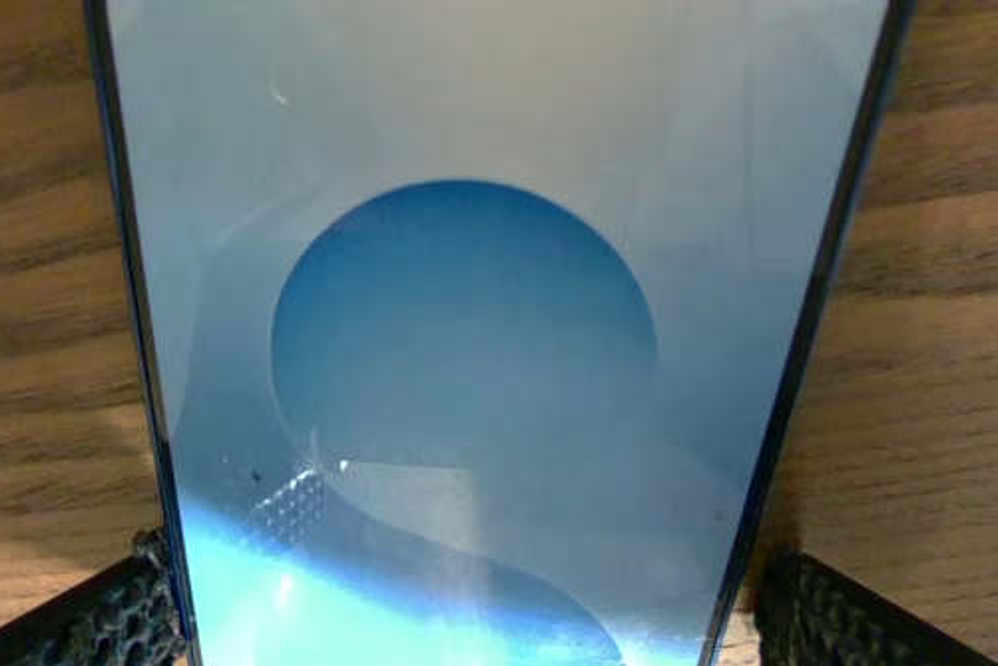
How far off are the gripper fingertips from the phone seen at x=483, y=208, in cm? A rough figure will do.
6cm
